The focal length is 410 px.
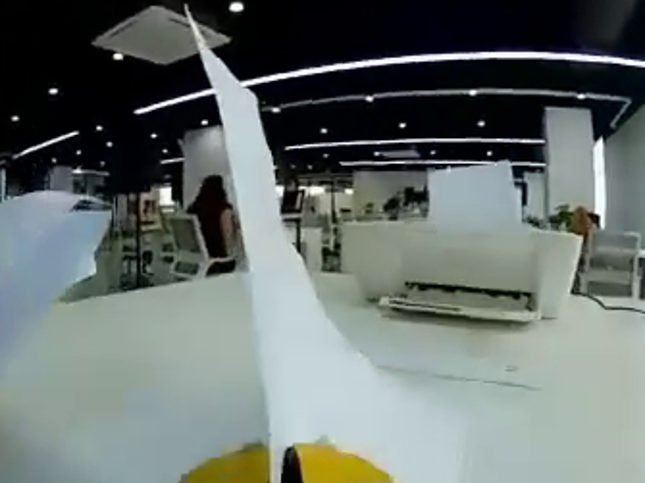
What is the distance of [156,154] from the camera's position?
4.888 meters

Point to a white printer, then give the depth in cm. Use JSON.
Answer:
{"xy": [464, 268], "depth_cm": 68.2}

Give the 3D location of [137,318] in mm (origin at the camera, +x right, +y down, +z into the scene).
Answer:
(-280, 116, 564)

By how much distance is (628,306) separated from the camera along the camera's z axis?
66.0cm

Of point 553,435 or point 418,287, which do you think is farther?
point 418,287

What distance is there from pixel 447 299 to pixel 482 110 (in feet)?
17.609

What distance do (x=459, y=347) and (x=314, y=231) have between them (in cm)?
403.1

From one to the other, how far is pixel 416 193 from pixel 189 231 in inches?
131.05

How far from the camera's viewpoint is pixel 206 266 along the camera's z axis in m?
2.750

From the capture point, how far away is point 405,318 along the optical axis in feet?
2.031

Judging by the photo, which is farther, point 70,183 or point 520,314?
point 70,183

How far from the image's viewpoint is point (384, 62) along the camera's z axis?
3.891m

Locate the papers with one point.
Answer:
(262, 278)

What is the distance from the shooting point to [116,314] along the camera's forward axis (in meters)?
0.568

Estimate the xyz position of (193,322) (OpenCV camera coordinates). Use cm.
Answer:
(-18.6, 11.7, 55.8)

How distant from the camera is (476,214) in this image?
2.924 feet

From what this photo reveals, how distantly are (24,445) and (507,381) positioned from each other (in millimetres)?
426

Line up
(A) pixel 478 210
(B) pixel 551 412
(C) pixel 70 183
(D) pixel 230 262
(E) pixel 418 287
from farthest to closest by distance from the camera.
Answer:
(C) pixel 70 183 > (D) pixel 230 262 > (A) pixel 478 210 > (E) pixel 418 287 > (B) pixel 551 412

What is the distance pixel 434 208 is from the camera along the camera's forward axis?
0.952 m
